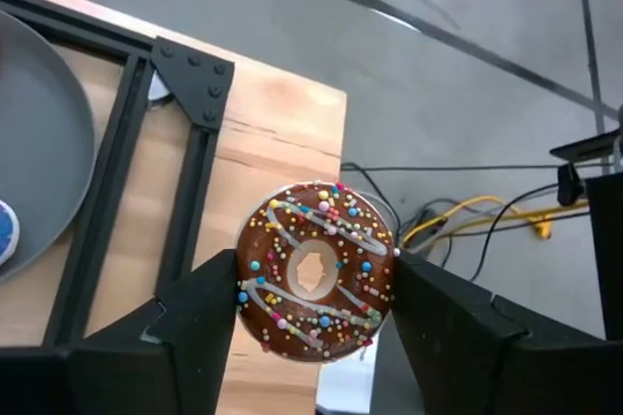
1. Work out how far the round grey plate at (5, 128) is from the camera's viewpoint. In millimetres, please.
That's 242mm.
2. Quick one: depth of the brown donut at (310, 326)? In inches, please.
Estimated at 3.8in.
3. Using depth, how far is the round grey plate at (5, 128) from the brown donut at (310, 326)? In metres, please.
It's about 0.252m.
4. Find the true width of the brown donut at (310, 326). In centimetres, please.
Around 4.0cm, I'd say.
